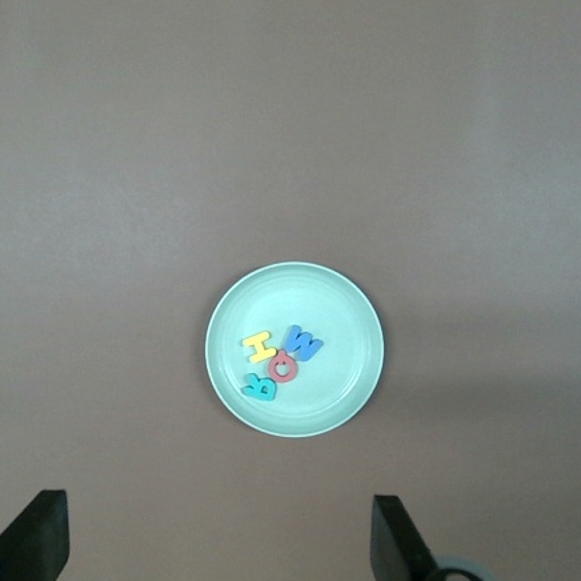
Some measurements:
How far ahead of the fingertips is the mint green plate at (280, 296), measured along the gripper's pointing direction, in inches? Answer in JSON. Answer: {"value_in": 17.2}
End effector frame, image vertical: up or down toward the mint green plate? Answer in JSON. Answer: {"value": "up"}
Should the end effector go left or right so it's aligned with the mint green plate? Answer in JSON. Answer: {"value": "right"}
